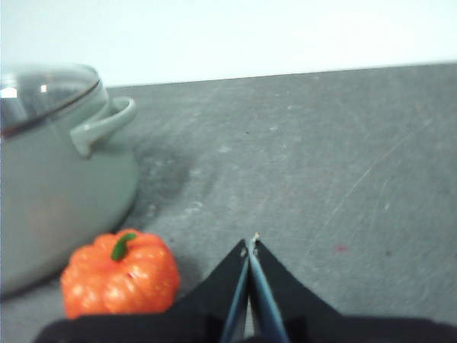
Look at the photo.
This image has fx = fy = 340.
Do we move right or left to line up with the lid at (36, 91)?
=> Left
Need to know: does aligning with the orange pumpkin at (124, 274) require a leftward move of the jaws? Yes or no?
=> Yes
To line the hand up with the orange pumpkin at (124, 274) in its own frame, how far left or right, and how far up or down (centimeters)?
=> 8.5 cm left / 7.0 cm down
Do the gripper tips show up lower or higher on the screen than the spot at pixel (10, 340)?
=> Higher
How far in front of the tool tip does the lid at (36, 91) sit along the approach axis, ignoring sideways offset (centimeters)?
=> 29.1 cm
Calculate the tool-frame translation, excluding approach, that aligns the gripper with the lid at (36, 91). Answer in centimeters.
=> 24.4 cm left / 2.6 cm up
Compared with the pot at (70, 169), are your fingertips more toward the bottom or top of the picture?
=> Bottom
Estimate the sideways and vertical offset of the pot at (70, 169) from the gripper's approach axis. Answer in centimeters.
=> 14.6 cm left / 2.0 cm down
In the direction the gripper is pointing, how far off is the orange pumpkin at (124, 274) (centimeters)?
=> 8.0 cm
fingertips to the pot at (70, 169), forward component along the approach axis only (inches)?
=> 5.9 in
